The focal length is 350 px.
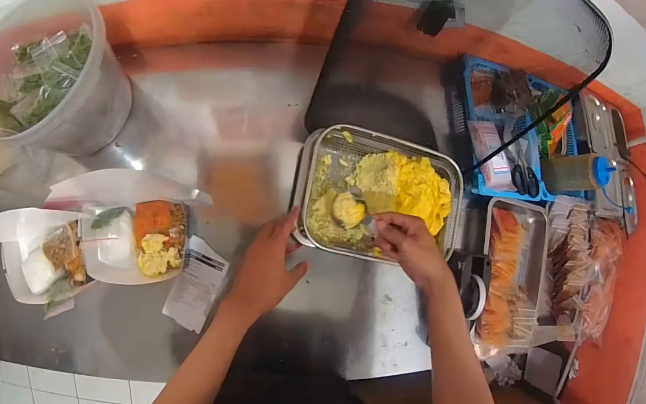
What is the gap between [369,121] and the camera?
0.692 m

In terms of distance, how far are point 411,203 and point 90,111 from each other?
540mm

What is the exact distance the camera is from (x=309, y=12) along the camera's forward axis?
1.824 feet

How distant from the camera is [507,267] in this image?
0.632 m

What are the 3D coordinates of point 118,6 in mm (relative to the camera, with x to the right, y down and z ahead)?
(-317, -341, 436)

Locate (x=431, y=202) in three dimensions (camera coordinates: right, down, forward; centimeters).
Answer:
(19.8, -0.2, 60.9)

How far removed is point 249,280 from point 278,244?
64 millimetres

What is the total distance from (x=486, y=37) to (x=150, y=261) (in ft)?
2.629

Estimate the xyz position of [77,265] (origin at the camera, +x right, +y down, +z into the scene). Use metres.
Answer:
(-0.423, 0.105, 0.484)

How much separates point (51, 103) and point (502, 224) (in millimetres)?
857

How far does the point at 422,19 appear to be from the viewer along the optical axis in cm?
51.9

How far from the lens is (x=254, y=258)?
0.451 metres

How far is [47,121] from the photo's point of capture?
0.319m

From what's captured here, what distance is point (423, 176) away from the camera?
594mm

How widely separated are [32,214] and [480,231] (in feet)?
2.981

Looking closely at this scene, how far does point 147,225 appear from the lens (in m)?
0.507

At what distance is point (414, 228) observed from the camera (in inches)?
19.75

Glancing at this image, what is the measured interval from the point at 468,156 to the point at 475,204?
10.5 centimetres
